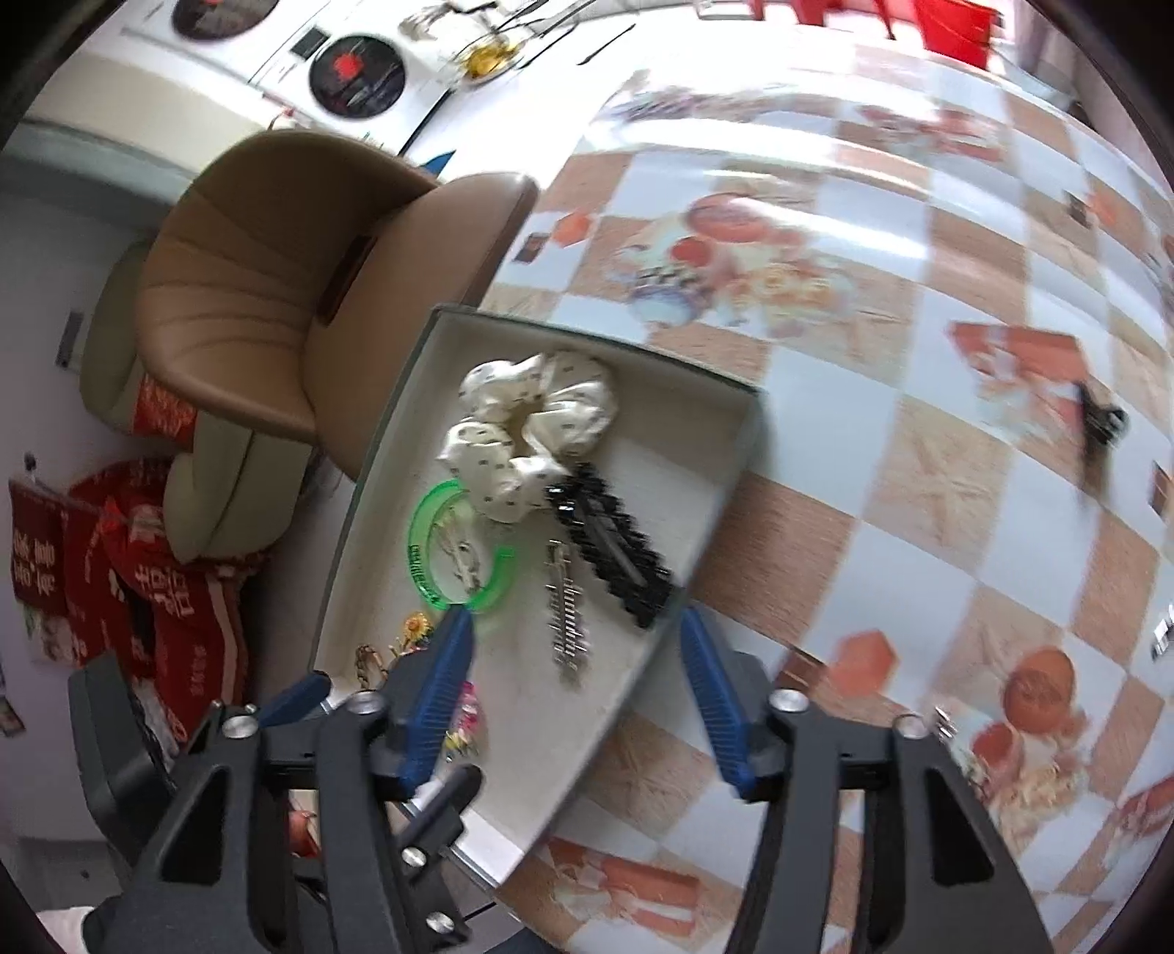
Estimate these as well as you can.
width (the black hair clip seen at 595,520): 2.6 cm
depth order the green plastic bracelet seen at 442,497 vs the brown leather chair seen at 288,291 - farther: the brown leather chair
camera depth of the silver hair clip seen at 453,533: 26.4 cm
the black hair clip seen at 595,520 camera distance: 20.4 cm
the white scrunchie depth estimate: 21.2 cm
